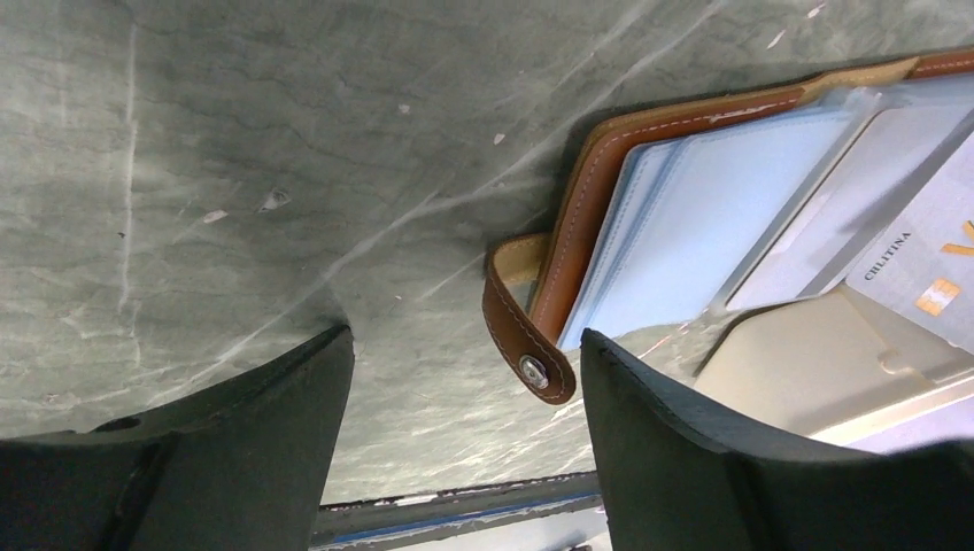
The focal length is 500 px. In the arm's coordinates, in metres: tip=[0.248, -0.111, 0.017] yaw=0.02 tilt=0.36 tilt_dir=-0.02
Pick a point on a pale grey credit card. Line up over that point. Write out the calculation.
Pale grey credit card: at (919, 276)
Where the gripper would land: (452, 304)
Gap right in the image: about 0.158 m
Gap up in the image: about -0.005 m, ignoring height (the point only appears above the landing spot because of the viewpoint)
Image right, in the arm's axes = (cos(yaw), sin(yaw)) = (cos(0.02), sin(0.02)) = (1.000, 0.020)
Image up, in the arm's axes = (-sin(yaw), cos(yaw)) = (-0.020, 1.000)
Move = gap right * image right + gap up * image up = 0.158 * (1.000, 0.020) + (-0.005) * (-0.020, 1.000) = (0.158, -0.002) m
Goal = tip + move = (0.248, -0.111) + (0.158, -0.002) = (0.406, -0.113) m
Length of the move = sqrt(0.158^2 + (-0.002)^2) = 0.158 m
Lined up before moving (within 0.02 m)? 0.158 >= 0.02, so no
